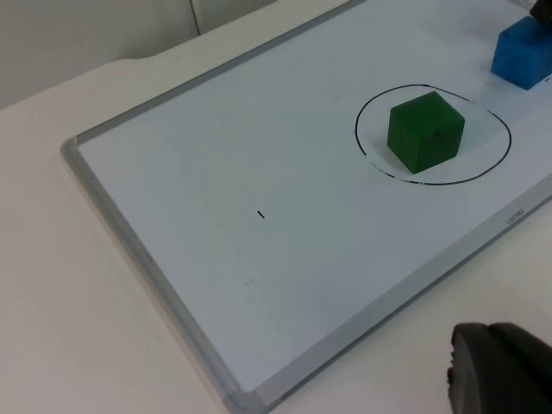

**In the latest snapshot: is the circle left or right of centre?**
Right

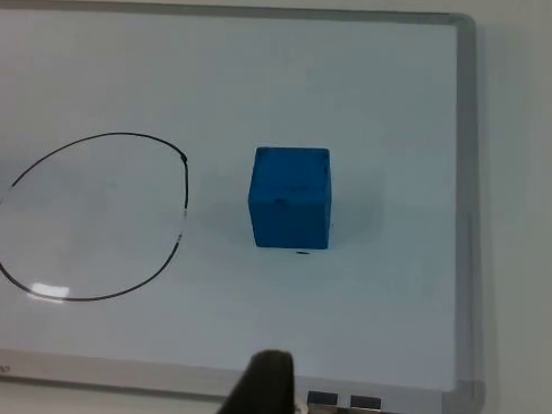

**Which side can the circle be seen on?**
Left

